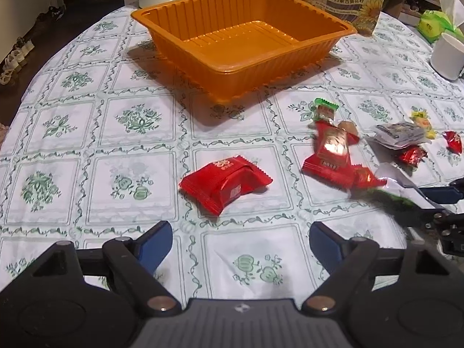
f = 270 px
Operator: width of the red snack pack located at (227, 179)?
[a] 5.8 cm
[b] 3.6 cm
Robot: [b]
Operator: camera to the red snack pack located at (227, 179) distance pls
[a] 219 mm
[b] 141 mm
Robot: [a]
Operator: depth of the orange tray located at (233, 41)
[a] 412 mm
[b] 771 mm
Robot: [a]
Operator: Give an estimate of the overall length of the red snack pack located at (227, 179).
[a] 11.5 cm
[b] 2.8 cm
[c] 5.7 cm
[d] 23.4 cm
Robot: [c]
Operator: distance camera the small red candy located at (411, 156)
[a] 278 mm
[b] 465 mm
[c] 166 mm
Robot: [a]
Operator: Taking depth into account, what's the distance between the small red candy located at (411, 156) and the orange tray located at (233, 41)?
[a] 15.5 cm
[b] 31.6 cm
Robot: [b]
